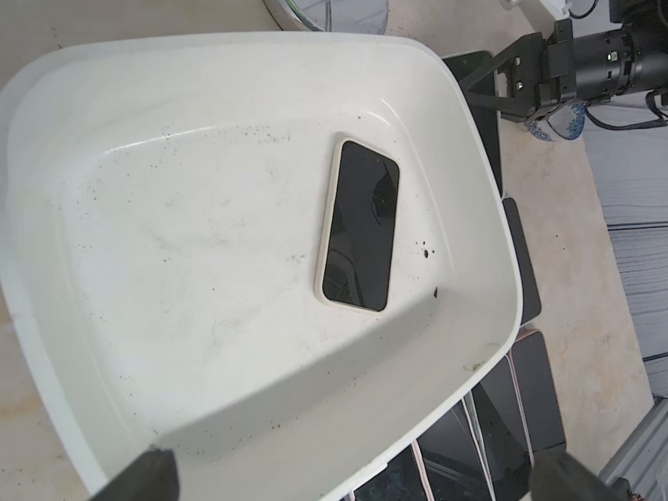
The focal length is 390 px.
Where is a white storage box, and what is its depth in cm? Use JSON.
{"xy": [18, 146], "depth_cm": 17.8}
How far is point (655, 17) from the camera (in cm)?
31.0
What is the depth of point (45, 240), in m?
0.221
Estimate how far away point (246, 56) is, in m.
0.256
